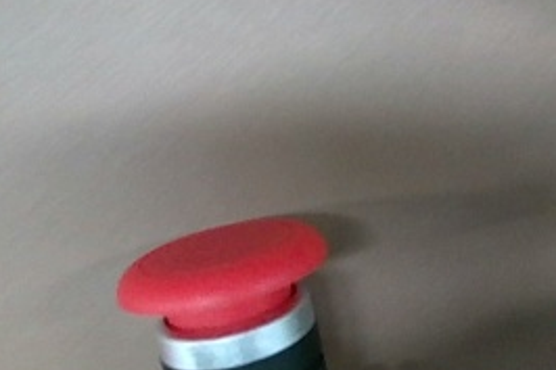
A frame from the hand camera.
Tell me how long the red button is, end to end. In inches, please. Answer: 1.5 in.
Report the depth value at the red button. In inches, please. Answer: 5.5 in.
